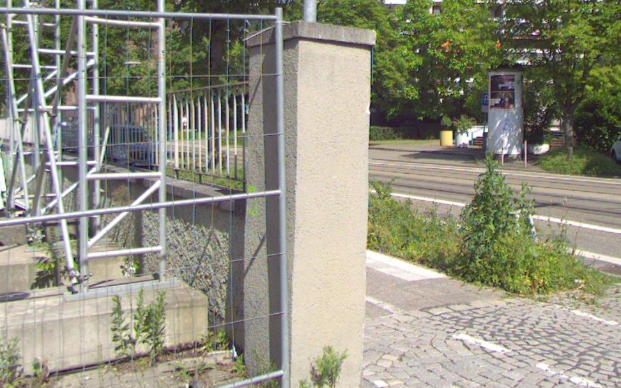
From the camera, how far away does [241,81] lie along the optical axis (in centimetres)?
359

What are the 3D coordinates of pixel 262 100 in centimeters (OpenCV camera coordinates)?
(-26, -49, 342)

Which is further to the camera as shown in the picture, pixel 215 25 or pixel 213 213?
pixel 215 25

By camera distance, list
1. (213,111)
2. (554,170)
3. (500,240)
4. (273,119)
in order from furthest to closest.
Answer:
(554,170) → (500,240) → (213,111) → (273,119)

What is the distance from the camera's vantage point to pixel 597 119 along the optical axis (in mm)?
30268

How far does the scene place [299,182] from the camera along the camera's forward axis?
10.8 feet

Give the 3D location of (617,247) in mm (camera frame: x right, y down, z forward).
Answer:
(4160, 692, 8479)

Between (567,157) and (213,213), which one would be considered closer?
(213,213)

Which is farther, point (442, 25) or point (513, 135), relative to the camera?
point (442, 25)

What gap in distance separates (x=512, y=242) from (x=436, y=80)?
142ft

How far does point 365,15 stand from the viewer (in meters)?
39.4

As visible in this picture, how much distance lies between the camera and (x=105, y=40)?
2268 centimetres

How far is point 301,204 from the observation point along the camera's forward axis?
333cm

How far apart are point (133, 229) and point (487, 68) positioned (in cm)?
2452

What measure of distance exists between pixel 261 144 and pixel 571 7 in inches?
962

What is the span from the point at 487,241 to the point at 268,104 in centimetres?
409

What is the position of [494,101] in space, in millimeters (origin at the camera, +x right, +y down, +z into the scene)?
(8244, -3951, 27606)

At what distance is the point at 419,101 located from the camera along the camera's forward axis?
50.8m

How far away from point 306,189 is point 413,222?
5.59m

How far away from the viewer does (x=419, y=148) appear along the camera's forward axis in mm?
34249

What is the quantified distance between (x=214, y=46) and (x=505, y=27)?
1607cm

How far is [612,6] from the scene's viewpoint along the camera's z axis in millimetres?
23622

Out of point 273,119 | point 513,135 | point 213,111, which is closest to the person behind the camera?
point 273,119
